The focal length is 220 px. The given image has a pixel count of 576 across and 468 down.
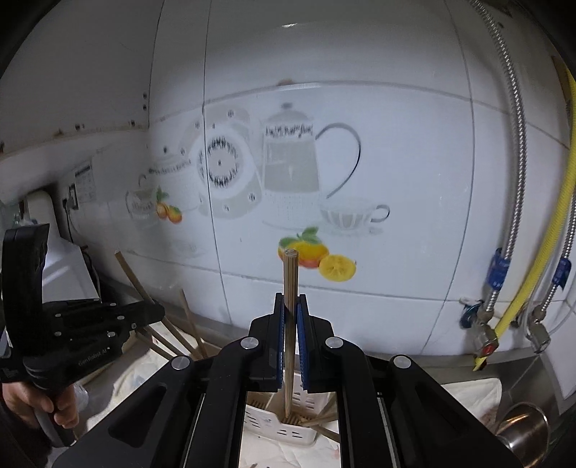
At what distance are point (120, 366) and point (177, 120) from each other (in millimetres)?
541

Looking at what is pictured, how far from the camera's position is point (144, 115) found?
0.261 m

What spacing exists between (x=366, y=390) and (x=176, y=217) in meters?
0.349

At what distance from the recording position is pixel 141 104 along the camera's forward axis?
0.813 ft

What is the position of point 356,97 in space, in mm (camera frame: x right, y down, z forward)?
(73, -154, 186)

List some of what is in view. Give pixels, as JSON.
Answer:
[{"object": "lighter chopstick", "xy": [289, 288]}, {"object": "yellow hose", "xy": [532, 284]}]

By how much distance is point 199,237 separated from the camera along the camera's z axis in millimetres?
323

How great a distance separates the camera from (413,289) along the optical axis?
24.5 centimetres

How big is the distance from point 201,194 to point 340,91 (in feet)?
0.737

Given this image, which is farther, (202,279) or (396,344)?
(202,279)

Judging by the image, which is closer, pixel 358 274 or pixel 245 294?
pixel 358 274

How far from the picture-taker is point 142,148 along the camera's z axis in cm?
29.8

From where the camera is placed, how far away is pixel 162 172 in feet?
0.986

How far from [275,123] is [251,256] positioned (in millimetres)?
176

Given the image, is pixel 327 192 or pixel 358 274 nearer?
pixel 327 192

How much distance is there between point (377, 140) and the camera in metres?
0.198

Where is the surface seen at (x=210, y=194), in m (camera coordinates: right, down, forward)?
(-0.106, -0.069, 0.287)

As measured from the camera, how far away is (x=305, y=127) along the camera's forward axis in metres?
0.216
